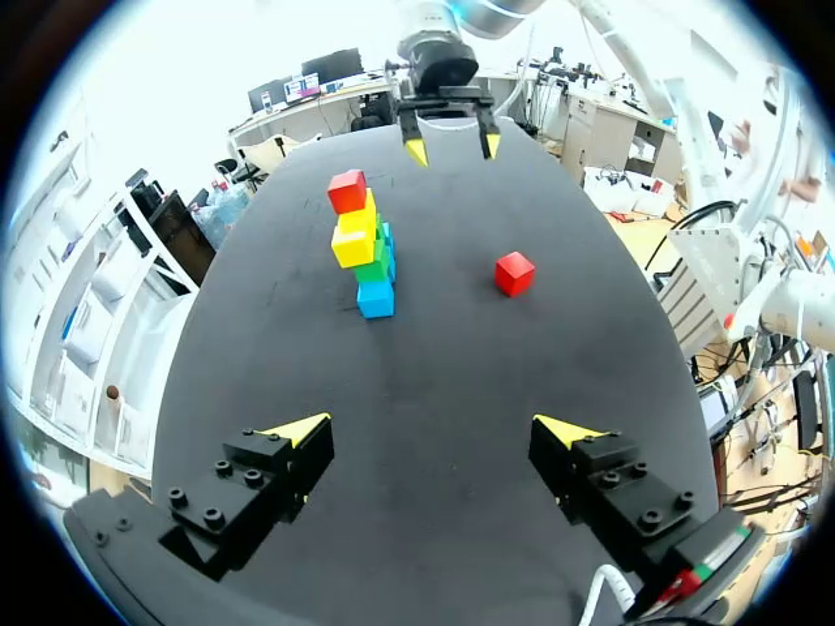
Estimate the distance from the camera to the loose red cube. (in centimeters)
roughly 26.5 cm
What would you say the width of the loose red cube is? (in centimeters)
roughly 4.3 cm
